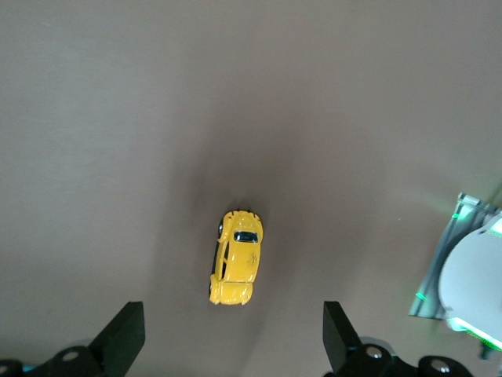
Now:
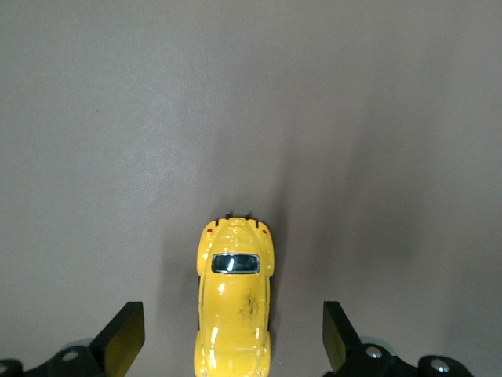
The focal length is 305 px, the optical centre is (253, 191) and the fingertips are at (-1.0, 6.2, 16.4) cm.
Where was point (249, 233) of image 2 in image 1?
[250, 220]
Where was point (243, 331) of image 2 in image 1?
[247, 272]
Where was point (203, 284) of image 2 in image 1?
[227, 246]
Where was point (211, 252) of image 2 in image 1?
[232, 230]
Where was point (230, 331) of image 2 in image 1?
[241, 271]
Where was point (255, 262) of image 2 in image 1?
[255, 236]
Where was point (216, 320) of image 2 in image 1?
[234, 265]
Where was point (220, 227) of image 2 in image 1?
[234, 216]
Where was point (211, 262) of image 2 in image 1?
[232, 235]
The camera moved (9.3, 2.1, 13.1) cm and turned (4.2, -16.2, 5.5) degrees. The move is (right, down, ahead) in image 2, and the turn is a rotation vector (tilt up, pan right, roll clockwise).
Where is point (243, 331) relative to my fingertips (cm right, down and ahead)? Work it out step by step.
In image 1: (247, 272)
Lens distortion: small
Without the rotation = (247, 272) rotated by (-4.2, 16.2, -5.5) degrees = (346, 296)
Disparity in x = 346 − 243 = 103 px
Pixels from centre = 346 − 253 = 93 px
Depth = (focal length × move right − pixels from centre × move ahead) / disparity = (305 × 9.3 − 93 × 13.1) / 103 = (2836.5 − 1218.3) / 103 = 1618.2 / 103 = 15.7 cm
Right of the camera = (x − centre x) × depth / focal length = (243 − 253) × 15.7 / 305 = -0.5 cm
Down from the camera = (y − centre y) × depth / focal length = (331 − 191) × 15.7 / 305 = 7.2 cm
Offset = (right, down, depth) − fingertips = (-0.5, 7.2, 15.7) − (-1.0, 6.2, 16.4) = (0.5, 1.0, -0.7) cm
Is that point where the fingertips would close? yes
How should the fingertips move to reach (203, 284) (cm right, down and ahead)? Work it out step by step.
In image 1: (227, 246)
Lens distortion: small
Without the rotation = (227, 246) rotated by (-4.2, 16.2, -5.5) degrees = (321, 269)
Disparity in x = 321 − 203 = 118 px
Pixels from centre = 321 − 253 = 68 px
Depth = (focal length × move right − pixels from centre × move ahead) / disparity = (305 × 9.3 − 68 × 13.1) / 118 = (2836.5 − 890.8) / 118 = 1945.7 / 118 = 16.5 cm
Right of the camera = (x − centre x) × depth / focal length = (203 − 253) × 16.5 / 305 = -2.7 cm
Down from the camera = (y − centre y) × depth / focal length = (284 − 191) × 16.5 / 305 = 5.0 cm
Offset = (right, down, depth) − fingertips = (-2.7, 5.0, 16.5) − (-1.0, 6.2, 16.4) = (-1.7, -1.2, 0.1) cm
Is that point where the fingertips would close? maybe
